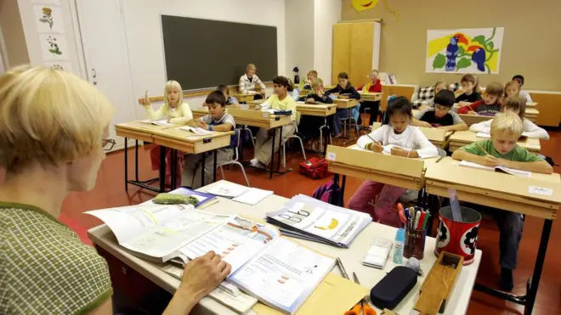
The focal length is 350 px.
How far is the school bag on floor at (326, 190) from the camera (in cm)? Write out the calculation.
Edge pixels: (335, 174), (335, 205)
Actual size ≈ 18.3 cm
Size in the image = 205 - 174 = 31 px
Distance = focal length × actual size / size in the image = 350 × 18.3 / 31 = 206.6 cm
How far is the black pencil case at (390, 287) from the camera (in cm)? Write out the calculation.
Edge pixels: (411, 268), (375, 306)
Actual size ≈ 13.7 cm
Size in the image = √((411 - 375)² + (306 - 268)²) = 52 px
Distance = focal length × actual size / size in the image = 350 × 13.7 / 52 = 92.2 cm
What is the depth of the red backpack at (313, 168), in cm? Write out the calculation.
Edge pixels: (298, 168), (327, 168)
Actual size ≈ 34.7 cm
Size in the image = 327 - 298 = 29 px
Distance = focal length × actual size / size in the image = 350 × 34.7 / 29 = 418.8 cm
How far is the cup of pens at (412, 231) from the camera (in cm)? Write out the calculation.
Edge pixels: (415, 206), (406, 258)
Actual size ≈ 16.8 cm
Size in the image = √((415 - 406)² + (258 - 206)²) = 53 px
Distance = focal length × actual size / size in the image = 350 × 16.8 / 53 = 110.9 cm
